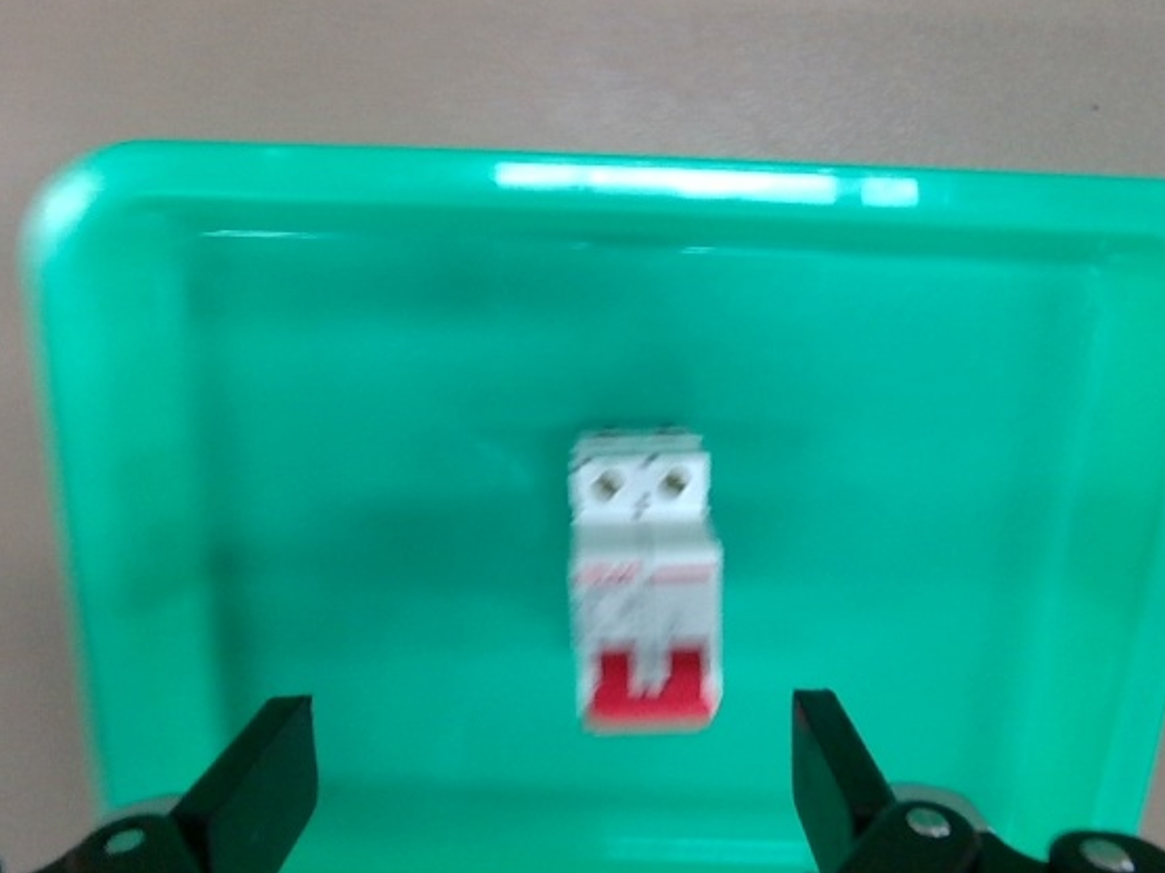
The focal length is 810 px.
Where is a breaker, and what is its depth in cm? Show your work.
Position in the image: (648, 580)
Edges: (570, 582), (719, 582)
Apparent size = 719 - 570 = 149 px
Physical size ≈ 3.6 cm
Distance = focal length * physical size / apparent size = 810 * 3.6 / 149 = 19.6 cm
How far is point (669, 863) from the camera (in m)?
0.289
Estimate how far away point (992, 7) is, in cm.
22.5
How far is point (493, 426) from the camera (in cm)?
25.4
